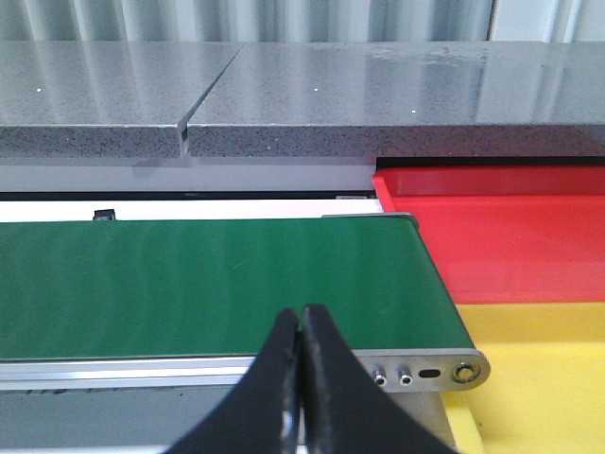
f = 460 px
In the camera image, does the green conveyor belt located at x=101, y=288 fail to be on the gripper's right?
Answer: yes
Scanning the gripper left-to-right across the camera view, does it line up with the green conveyor belt located at x=101, y=288 before or after crossing where it is now?
Answer: before
After spinning the image a full circle, would the yellow plastic tray located at x=541, y=401 lie right or left of centre?
Answer: right
